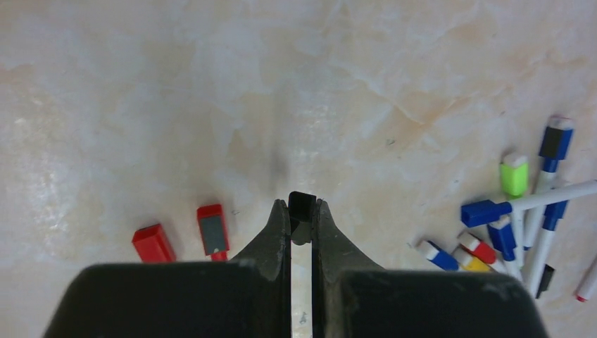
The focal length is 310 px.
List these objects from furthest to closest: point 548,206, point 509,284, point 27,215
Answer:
point 548,206 > point 27,215 > point 509,284

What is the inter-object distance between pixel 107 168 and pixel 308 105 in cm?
10.2

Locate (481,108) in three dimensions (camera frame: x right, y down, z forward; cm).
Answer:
(11.7, -4.0, 19.8)

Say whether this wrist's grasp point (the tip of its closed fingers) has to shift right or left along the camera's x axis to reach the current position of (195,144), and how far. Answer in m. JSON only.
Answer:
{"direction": "left", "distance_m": 0.054}

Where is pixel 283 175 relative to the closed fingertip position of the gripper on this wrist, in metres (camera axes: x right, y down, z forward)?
(-0.011, -0.016, 0.021)

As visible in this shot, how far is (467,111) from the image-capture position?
0.195m

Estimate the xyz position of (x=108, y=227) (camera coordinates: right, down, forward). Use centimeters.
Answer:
(-9.8, 2.9, 15.0)

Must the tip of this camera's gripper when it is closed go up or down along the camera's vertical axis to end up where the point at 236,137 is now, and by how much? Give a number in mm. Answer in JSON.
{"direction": "up", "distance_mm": 35}

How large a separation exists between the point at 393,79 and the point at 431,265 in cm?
14.7

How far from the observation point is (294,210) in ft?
0.453

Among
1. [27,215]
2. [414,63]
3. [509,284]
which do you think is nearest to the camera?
[509,284]

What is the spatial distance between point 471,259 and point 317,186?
139mm

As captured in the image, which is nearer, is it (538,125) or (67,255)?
(67,255)

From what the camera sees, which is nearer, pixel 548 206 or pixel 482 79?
pixel 482 79

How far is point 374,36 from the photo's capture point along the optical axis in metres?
0.160

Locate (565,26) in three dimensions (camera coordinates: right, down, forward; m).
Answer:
(0.171, -0.093, 0.197)

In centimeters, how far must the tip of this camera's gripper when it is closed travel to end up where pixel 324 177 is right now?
3.5

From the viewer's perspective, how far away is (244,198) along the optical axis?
16.8 centimetres

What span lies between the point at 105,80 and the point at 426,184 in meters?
0.191

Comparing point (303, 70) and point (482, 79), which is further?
point (482, 79)

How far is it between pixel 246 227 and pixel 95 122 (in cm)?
9.0

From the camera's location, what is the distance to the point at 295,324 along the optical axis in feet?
0.689

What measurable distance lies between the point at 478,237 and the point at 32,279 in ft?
0.938

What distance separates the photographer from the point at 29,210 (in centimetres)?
13.7

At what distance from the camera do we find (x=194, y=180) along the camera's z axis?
156 millimetres

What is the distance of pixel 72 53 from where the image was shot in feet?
0.405

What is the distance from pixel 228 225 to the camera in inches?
6.69
